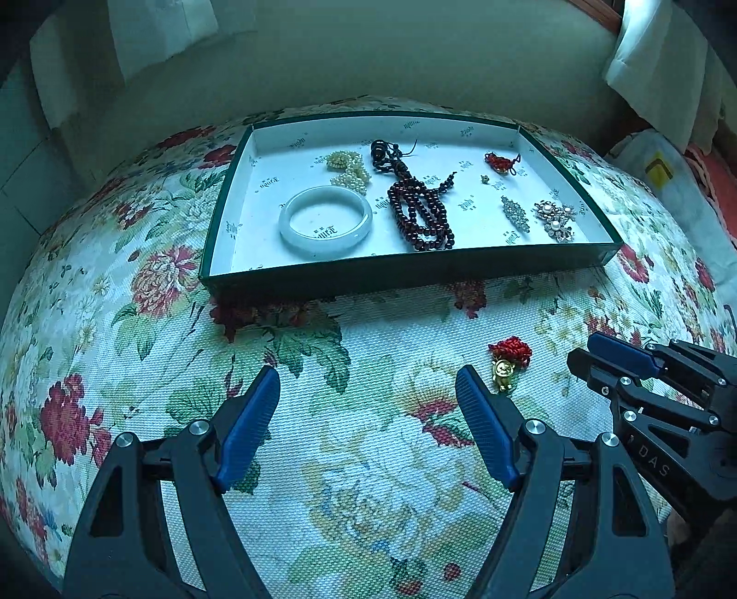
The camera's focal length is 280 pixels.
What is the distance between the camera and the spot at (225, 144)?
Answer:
32.4 cm, roughly.
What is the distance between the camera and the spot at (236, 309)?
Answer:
16.7 cm, roughly.
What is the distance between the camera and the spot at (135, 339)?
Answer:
14.9 cm, roughly.
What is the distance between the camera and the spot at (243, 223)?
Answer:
20.6 cm, roughly.
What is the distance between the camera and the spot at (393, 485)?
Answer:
11.7 cm, roughly.
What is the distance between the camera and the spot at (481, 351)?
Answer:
15.8 cm, roughly.
